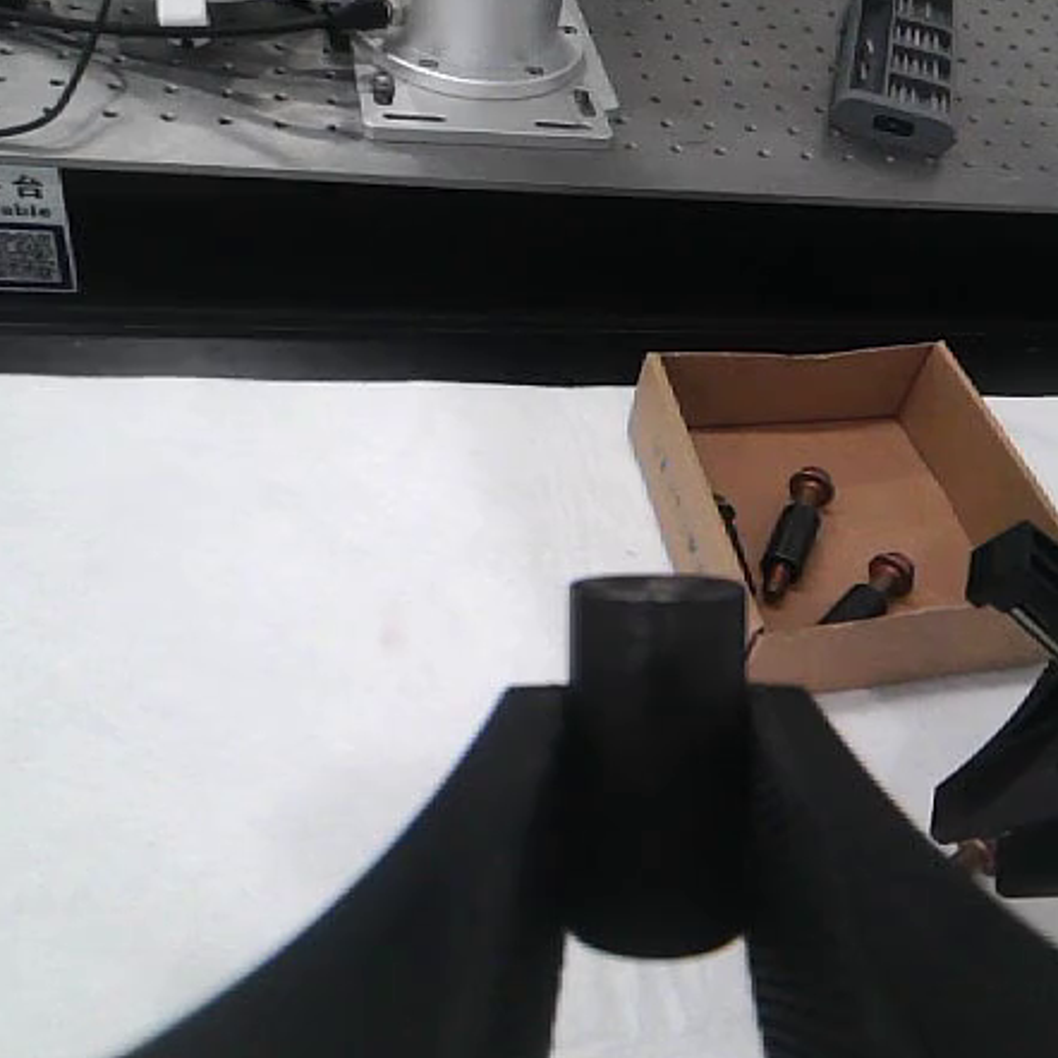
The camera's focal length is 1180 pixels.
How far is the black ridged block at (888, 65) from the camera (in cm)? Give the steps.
Actual size ≈ 6.8 cm
Endpoints: (837, 59), (951, 73)
Size in the image = √((951 - 837)² + (73 - 59)²) = 115 px
Depth = focal length · actual size / size in the image = 1180 · 6.8 / 115 = 69.8 cm
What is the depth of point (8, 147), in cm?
51.4
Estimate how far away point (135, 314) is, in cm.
57.5
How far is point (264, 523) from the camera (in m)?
0.46
